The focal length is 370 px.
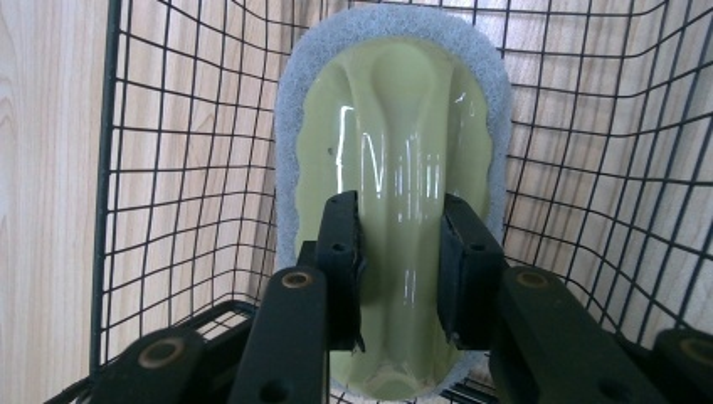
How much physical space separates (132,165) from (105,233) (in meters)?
0.12

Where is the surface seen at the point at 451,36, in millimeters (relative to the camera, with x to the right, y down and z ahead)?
(27, -48, 105)

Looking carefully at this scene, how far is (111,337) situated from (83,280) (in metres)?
0.04

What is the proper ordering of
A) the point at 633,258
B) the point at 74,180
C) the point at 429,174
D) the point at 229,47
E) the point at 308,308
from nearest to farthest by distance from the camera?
the point at 308,308
the point at 429,174
the point at 633,258
the point at 229,47
the point at 74,180

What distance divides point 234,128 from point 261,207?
0.04 meters

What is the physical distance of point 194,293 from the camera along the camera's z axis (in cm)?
20.3

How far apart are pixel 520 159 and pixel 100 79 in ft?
0.76

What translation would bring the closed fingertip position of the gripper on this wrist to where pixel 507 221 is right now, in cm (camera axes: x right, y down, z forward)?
(5.0, 0.0, 3.0)

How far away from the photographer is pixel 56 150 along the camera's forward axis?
0.771 feet

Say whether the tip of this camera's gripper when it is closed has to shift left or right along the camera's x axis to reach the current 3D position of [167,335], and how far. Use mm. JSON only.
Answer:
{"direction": "left", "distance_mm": 42}

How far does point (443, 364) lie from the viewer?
96 millimetres

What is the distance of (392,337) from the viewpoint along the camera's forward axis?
91 mm

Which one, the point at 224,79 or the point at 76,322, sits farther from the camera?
the point at 76,322

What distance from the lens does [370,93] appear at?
0.286 ft

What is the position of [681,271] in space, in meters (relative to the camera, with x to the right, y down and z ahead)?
(0.113, 0.024, 0.126)

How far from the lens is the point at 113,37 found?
97mm

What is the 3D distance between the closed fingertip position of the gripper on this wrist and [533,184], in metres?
0.07

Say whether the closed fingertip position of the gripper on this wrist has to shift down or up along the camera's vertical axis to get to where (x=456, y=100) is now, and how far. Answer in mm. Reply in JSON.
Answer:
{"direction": "up", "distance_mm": 35}

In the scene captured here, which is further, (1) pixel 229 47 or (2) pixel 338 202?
(1) pixel 229 47

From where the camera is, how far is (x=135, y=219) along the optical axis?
21.6 centimetres

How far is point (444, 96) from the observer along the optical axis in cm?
8.8

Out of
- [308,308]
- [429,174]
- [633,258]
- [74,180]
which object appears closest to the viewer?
[308,308]

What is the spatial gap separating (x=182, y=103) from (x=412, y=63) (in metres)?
0.15

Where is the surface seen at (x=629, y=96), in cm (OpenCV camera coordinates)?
(9.1, -3.5, 12.1)

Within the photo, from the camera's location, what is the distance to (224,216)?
18.8 centimetres

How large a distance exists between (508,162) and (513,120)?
0.02 m

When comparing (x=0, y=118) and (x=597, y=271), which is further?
(x=0, y=118)
